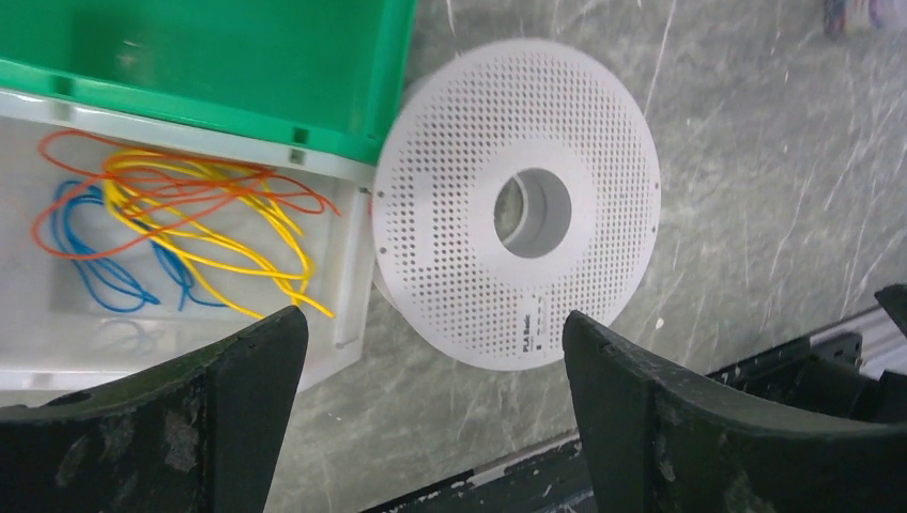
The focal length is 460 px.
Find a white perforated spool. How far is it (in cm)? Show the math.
Location: (524, 107)
Edge pixels: (516, 41), (516, 369)
Size in pixels = 369 - 41 = 328 px
Physical size: about 19.6 cm
Depth = focal length * physical size / size in pixels = 460 * 19.6 / 328 = 27.5 cm
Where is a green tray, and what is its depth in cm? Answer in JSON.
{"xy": [268, 70], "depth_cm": 27.2}
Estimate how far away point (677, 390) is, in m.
0.08
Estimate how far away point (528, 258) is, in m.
0.29
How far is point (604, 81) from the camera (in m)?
0.28
